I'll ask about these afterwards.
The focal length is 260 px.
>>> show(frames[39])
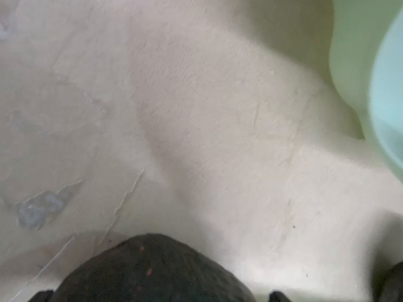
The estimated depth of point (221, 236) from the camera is 0.13 m.
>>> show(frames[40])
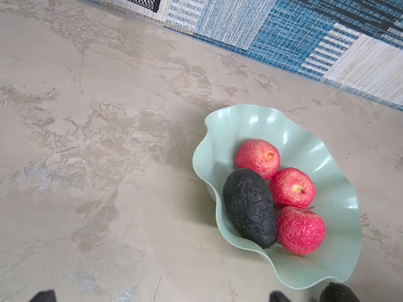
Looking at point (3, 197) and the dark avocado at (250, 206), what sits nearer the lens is point (3, 197).
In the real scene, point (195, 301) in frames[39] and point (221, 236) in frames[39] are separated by 0.06 m, point to point.
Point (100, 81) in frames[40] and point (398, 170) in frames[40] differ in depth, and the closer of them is point (100, 81) in frames[40].
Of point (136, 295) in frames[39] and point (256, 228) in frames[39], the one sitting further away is point (256, 228) in frames[39].
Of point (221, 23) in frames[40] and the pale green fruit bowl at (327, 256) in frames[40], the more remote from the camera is point (221, 23) in frames[40].
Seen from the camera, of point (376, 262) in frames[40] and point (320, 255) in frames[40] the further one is point (376, 262) in frames[40].
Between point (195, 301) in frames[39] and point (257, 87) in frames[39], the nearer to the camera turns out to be point (195, 301) in frames[39].
